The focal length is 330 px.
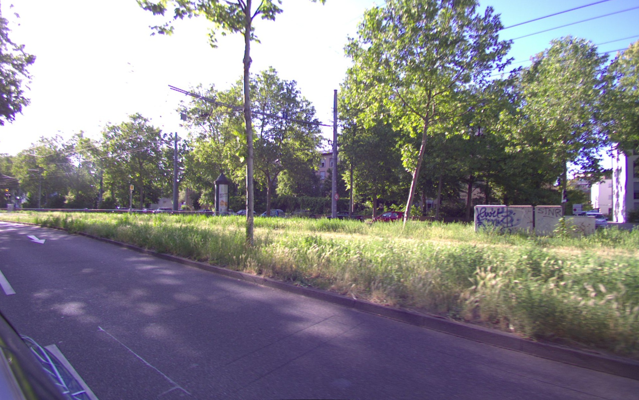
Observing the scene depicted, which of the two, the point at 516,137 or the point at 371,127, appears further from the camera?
the point at 371,127

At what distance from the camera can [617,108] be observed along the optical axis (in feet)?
58.3

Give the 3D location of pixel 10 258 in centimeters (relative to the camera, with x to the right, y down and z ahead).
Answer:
(-679, 128, 742)

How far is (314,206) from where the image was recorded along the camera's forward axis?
52044mm

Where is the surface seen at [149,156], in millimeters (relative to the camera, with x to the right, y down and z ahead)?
(-26392, -6503, 53059)

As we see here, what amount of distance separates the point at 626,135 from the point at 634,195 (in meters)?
38.1

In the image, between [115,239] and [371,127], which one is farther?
[371,127]

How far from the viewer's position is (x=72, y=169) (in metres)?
71.3

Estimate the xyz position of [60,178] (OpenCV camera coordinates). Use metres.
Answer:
(-55.54, -4.38, 72.44)

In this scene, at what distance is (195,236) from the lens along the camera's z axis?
849cm

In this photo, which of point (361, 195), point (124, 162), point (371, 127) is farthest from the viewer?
point (124, 162)

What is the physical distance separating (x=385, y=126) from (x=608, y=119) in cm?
1452

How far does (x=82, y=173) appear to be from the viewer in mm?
72135

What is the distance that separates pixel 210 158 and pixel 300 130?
14.3m

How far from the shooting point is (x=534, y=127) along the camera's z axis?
2216 centimetres

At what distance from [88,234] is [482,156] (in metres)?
28.9

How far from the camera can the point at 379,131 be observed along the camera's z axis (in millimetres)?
29211

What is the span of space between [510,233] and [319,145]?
2579 centimetres

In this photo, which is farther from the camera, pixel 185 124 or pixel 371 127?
pixel 185 124

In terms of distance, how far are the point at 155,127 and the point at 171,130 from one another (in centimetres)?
541

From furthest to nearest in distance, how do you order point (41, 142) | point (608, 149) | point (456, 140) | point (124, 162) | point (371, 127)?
point (41, 142)
point (124, 162)
point (371, 127)
point (456, 140)
point (608, 149)

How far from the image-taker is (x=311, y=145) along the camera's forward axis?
34738 mm

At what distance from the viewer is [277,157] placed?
33.2 metres
